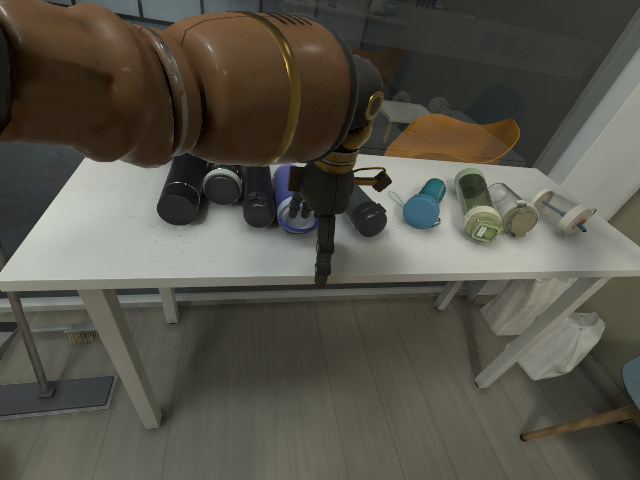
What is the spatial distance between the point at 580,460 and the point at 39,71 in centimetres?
169.8

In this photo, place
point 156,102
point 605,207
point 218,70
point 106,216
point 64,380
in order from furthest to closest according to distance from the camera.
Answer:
point 605,207 > point 64,380 > point 106,216 > point 218,70 > point 156,102

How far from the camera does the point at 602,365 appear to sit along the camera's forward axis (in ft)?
4.58

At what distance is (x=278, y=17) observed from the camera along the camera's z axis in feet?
0.76

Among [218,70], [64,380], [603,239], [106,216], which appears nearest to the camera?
[218,70]

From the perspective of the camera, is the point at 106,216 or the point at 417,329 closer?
the point at 106,216

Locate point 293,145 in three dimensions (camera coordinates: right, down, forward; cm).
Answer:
(-2.1, -7.3, 24.8)

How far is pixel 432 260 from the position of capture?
66.7 cm

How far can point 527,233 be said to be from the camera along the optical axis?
0.81 meters

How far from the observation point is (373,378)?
124.8 cm

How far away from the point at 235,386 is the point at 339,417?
0.38m

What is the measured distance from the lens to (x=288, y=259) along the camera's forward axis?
596 millimetres

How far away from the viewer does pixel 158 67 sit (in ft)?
0.53

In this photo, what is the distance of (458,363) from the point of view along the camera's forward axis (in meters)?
1.36

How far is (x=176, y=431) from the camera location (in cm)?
100.3

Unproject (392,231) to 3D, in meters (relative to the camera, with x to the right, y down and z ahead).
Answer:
(0.163, -0.019, 0.719)

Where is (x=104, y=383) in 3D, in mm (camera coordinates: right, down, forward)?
(-708, 471, 1050)

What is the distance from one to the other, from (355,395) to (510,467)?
0.56 metres

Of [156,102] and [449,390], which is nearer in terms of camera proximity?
[156,102]

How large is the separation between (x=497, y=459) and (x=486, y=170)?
993 mm

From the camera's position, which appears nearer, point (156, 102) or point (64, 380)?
point (156, 102)

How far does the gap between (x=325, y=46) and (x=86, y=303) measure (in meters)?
0.60

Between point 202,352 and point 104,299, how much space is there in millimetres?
705
